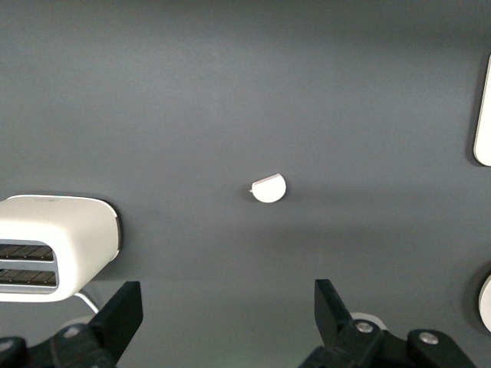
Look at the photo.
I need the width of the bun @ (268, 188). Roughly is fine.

6 centimeters.

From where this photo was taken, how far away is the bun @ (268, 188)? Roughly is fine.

55 centimeters.

